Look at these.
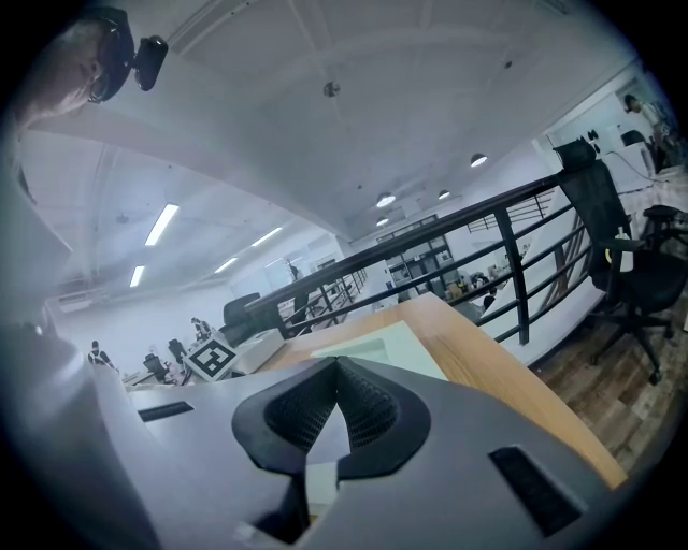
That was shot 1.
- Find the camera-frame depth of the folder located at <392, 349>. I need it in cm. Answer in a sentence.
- Judging by eye, the folder located at <392, 349> is 26.9cm from the camera.
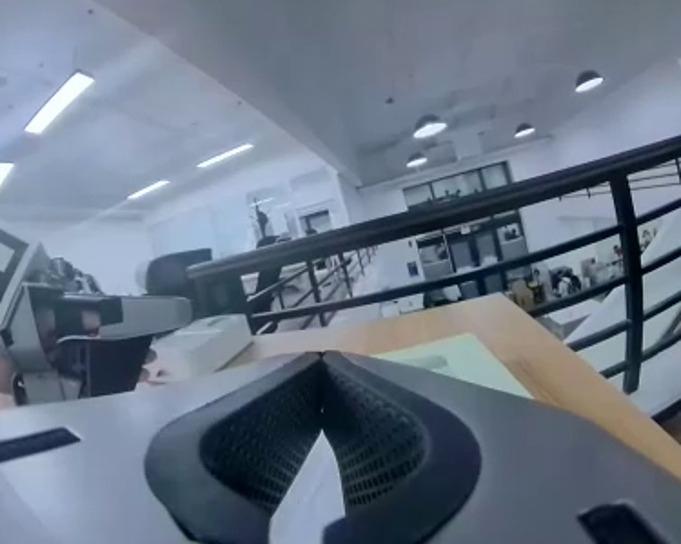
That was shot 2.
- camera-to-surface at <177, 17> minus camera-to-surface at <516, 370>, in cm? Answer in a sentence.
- The surface at <177, 17> is more remote from the camera than the surface at <516, 370> by 49.6cm.
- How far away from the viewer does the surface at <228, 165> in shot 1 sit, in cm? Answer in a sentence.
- The surface at <228, 165> in shot 1 is at a depth of 114.8cm.
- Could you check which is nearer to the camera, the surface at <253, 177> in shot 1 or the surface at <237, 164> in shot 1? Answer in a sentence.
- Between the surface at <253, 177> in shot 1 and the surface at <237, 164> in shot 1, the one closer to the camera is the surface at <237, 164> in shot 1.
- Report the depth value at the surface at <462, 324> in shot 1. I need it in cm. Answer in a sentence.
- The surface at <462, 324> in shot 1 sits 32.3cm from the camera.
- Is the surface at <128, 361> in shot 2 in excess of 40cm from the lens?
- no
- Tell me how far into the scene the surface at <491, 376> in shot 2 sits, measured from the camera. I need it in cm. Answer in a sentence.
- From the lens, the surface at <491, 376> in shot 2 is about 30.6cm away.
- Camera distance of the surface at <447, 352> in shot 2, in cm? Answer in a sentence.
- Seen from the camera, the surface at <447, 352> in shot 2 lies at a depth of 38.5cm.
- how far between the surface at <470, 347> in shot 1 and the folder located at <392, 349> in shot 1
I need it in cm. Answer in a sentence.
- Between the surface at <470, 347> in shot 1 and the folder located at <392, 349> in shot 1, the distance is 15.5cm.
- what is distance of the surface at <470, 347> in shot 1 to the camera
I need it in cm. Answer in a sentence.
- The camera sees the surface at <470, 347> in shot 1 at a depth of 24.8cm.
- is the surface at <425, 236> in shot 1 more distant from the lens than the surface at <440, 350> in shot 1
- yes
